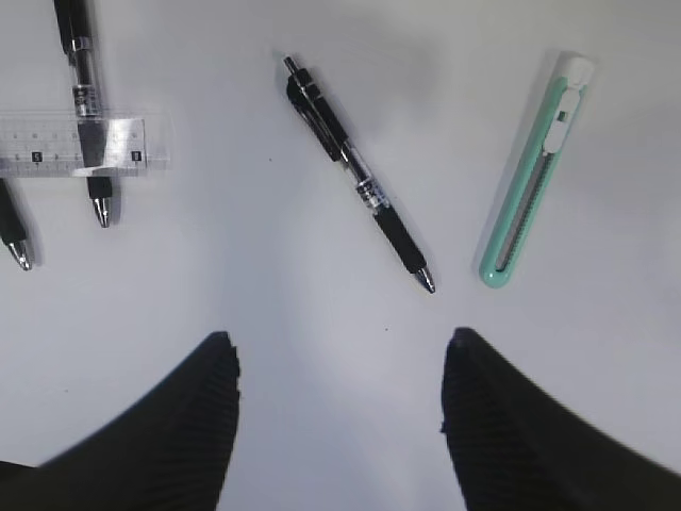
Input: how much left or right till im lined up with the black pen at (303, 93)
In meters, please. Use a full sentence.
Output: Lining my fingers up with the black pen at (303, 93) takes a sideways move of 0.014 meters to the left.
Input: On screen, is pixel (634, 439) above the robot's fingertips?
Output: No.
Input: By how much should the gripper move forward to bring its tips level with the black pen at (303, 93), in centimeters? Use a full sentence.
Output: The approach depth from the fingertips to the black pen at (303, 93) is about 17.6 centimeters.
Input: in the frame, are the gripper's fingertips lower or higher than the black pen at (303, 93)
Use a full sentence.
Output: The gripper's fingertips are lower in the frame.
